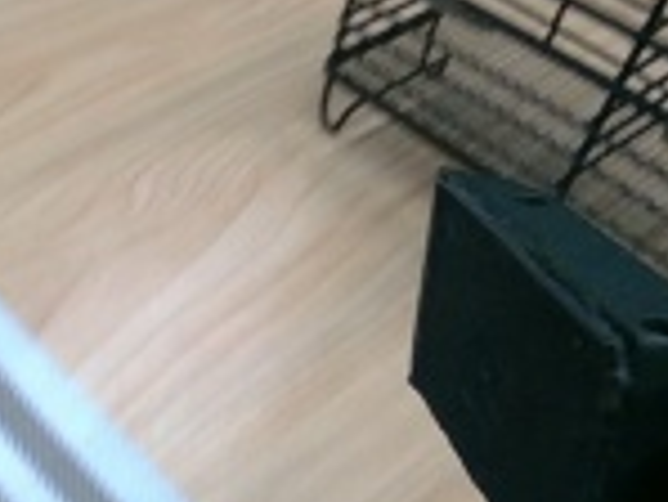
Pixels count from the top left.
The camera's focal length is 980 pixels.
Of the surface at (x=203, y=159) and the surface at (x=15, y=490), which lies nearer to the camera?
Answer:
The surface at (x=15, y=490).
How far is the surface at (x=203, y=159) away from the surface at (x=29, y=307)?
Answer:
Approx. 9.6cm.
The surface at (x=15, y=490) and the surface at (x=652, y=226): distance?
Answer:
Approx. 24.4cm.
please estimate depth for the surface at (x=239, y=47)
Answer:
Approx. 41.7cm.
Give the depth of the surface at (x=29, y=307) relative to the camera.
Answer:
Approx. 29.2cm.
